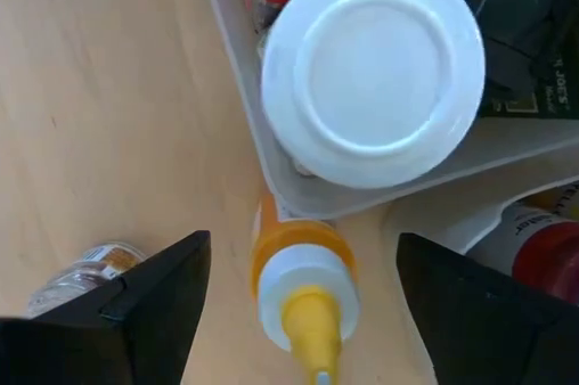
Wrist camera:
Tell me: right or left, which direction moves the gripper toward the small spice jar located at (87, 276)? left
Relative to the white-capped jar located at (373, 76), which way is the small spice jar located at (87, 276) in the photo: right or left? left
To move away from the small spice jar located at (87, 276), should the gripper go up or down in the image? up
